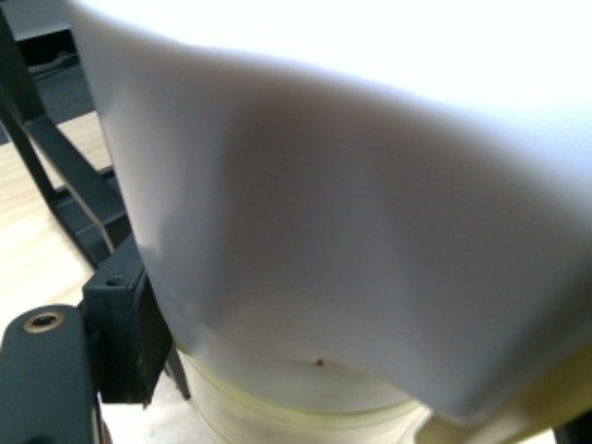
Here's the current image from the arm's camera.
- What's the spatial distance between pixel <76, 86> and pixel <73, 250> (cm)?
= 183.9
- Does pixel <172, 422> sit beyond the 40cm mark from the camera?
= no
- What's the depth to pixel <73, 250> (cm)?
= 28.0
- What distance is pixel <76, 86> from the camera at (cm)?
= 177.9
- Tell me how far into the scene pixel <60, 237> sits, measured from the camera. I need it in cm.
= 28.9
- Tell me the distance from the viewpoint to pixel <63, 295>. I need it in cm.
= 25.3
